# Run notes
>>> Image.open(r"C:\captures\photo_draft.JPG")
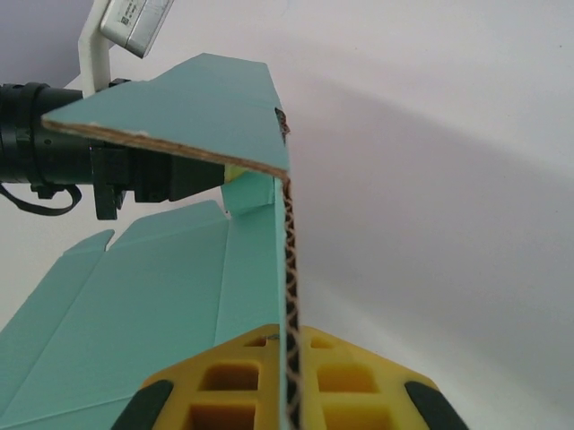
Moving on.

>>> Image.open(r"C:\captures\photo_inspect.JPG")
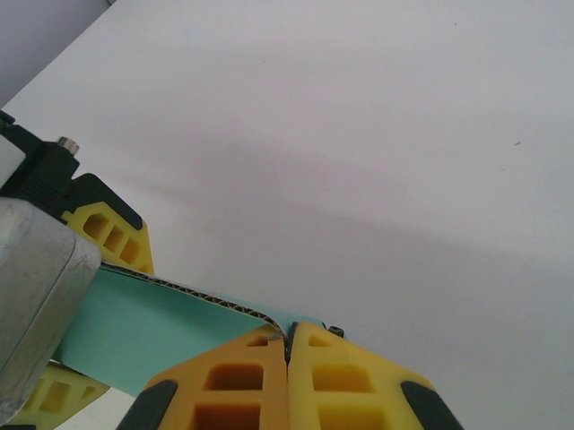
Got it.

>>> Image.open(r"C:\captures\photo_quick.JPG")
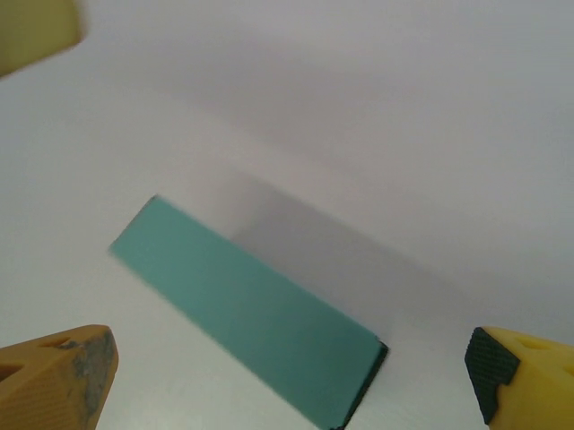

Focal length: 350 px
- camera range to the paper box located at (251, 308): 16.6 centimetres
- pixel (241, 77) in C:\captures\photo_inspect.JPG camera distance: 39.0 centimetres
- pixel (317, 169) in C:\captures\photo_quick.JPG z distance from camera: 30.9 centimetres
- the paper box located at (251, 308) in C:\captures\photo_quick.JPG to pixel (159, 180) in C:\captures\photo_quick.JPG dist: 22.2 centimetres
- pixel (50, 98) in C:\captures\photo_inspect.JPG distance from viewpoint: 50.4 centimetres
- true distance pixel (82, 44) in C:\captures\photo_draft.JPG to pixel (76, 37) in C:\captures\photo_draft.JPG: 49.7 centimetres
